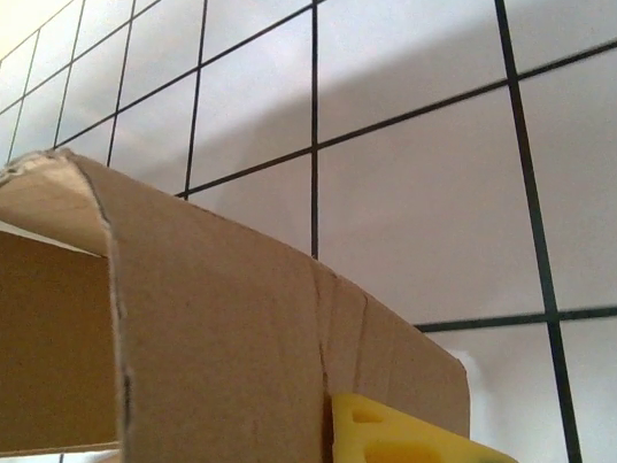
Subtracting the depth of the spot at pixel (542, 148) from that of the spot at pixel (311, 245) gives 2 in.
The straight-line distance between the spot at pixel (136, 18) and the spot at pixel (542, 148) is 15 in.
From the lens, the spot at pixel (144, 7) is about 16 in away.
